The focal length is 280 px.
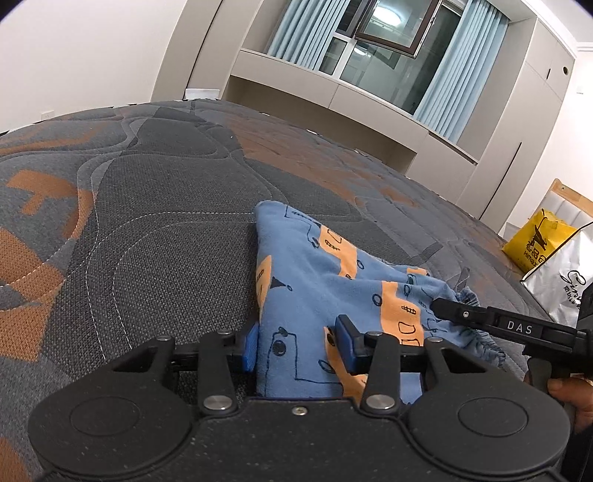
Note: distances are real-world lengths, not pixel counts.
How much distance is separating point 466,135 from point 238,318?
2562mm

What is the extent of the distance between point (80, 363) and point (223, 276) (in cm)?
12.5

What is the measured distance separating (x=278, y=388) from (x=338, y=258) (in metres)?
0.141

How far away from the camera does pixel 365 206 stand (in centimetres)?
53.5

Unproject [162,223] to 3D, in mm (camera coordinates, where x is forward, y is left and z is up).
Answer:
(230, 125, 30)

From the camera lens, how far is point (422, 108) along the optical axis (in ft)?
6.378

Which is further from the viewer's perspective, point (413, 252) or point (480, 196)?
point (480, 196)

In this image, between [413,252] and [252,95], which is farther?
[252,95]

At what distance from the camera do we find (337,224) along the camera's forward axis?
1.289 feet

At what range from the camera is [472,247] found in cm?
72.1

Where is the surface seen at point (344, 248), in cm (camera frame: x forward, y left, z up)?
(25.5, -4.1, 0.8)

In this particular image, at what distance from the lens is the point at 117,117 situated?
45.0cm

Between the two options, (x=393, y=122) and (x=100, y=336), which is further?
(x=393, y=122)

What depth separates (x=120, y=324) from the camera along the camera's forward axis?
136 mm

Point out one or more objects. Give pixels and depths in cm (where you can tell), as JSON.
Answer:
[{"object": "silver bag", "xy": [567, 274]}, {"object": "mattress", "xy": [148, 223], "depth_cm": 22.3}, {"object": "window", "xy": [374, 48]}, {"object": "yellow bag", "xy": [534, 241], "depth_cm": 75.2}, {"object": "pants", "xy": [334, 297], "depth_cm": 19.2}]

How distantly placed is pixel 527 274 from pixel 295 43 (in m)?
2.195

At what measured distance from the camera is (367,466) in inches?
1.61

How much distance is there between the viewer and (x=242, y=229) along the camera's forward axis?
0.276 meters
